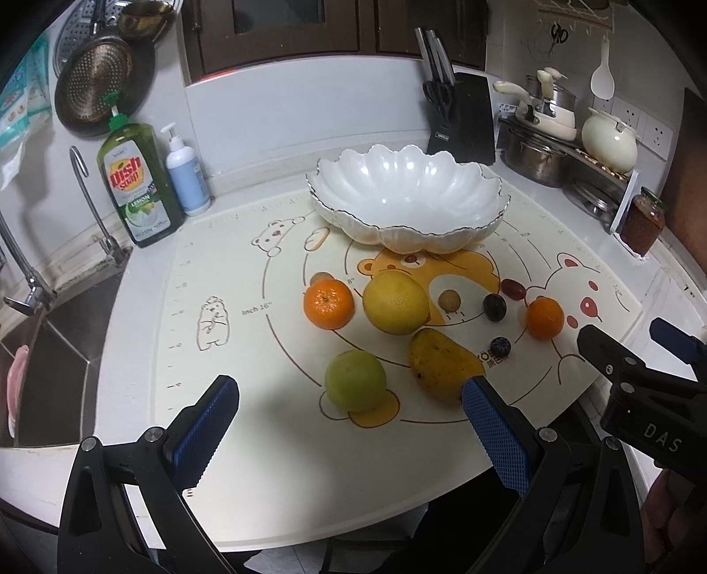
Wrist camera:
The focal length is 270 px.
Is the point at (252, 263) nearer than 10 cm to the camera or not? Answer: no
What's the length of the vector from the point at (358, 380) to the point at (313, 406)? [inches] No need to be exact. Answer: roughly 2 in
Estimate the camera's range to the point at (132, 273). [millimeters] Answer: roughly 346 mm
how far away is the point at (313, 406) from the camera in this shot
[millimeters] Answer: roughly 214 mm
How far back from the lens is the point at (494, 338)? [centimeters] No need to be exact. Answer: roughly 24 cm
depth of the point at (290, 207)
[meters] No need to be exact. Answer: roughly 0.43 m
